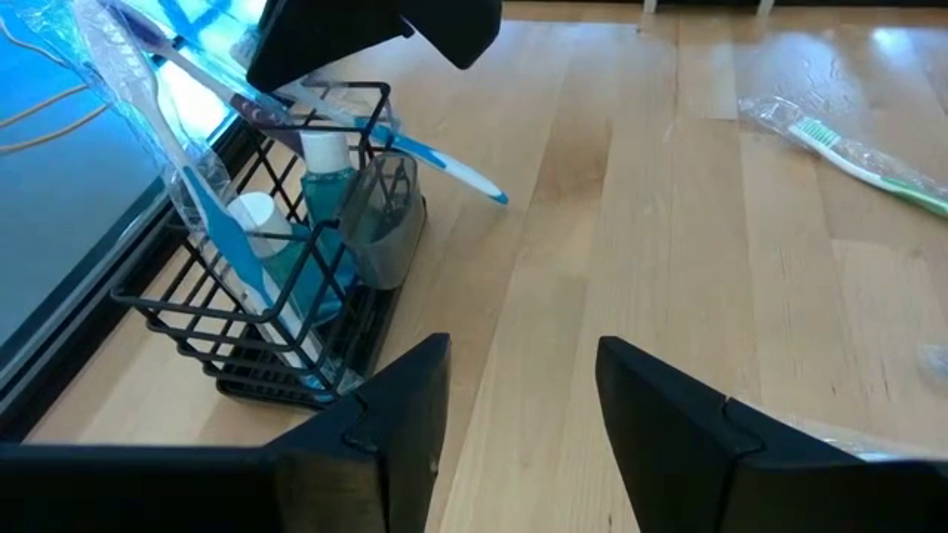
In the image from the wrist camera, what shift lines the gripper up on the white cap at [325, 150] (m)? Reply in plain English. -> Before approaching the white cap at [325, 150], the arm must first move 0.089 m to the left and 0.030 m up.
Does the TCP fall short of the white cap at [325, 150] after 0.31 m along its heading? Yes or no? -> no
